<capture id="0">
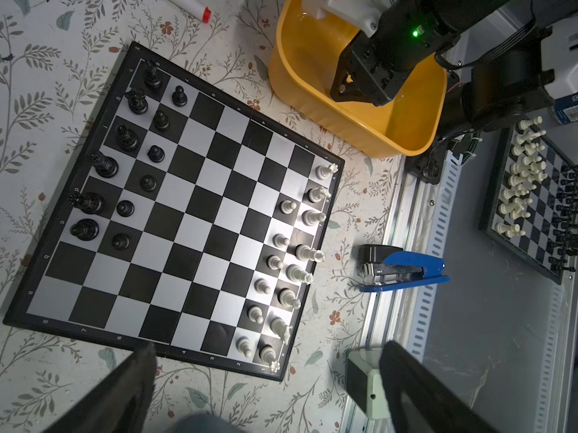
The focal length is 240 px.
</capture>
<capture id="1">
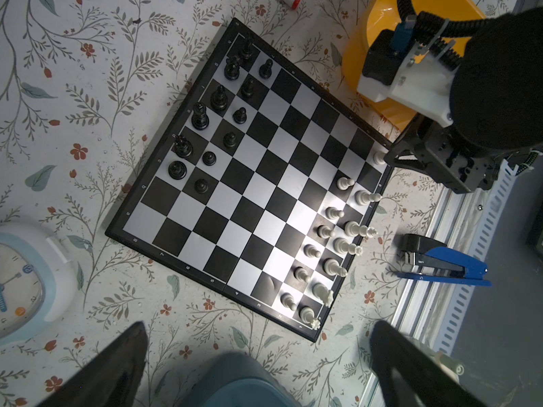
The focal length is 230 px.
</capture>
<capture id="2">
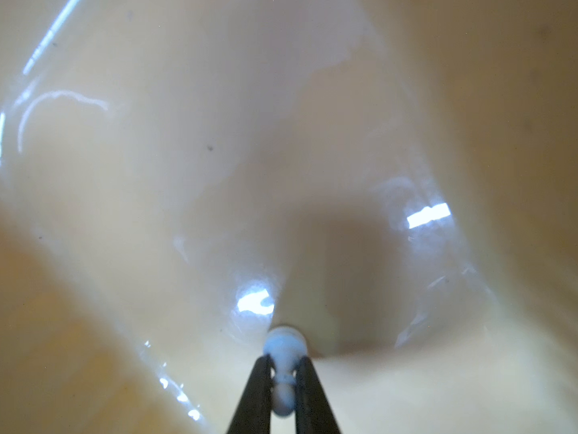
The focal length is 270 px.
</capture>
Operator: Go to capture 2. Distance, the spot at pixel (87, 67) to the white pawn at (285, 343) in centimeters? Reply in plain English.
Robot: The distance is about 10.1 centimetres.
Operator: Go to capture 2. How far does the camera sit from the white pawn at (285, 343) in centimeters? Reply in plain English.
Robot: Estimated at 9.2 centimetres.
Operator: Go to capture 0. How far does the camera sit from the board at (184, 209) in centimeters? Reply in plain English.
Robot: Somewhere near 25.8 centimetres.
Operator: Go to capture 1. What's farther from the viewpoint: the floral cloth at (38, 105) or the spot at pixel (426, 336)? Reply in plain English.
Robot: My answer is the spot at pixel (426, 336).
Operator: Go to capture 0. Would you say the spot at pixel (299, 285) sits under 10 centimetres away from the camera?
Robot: No
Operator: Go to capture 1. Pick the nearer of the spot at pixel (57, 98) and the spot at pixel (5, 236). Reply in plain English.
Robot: the spot at pixel (5, 236)
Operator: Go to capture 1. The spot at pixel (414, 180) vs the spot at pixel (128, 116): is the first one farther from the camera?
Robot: Yes
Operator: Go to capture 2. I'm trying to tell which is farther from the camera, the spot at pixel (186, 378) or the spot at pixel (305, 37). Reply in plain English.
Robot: Farther: the spot at pixel (186, 378)
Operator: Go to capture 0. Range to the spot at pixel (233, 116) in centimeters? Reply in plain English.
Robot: The camera is 28.5 centimetres from the spot at pixel (233, 116).
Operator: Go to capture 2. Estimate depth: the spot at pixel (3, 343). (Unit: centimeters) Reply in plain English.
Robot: Its depth is about 8.7 centimetres.
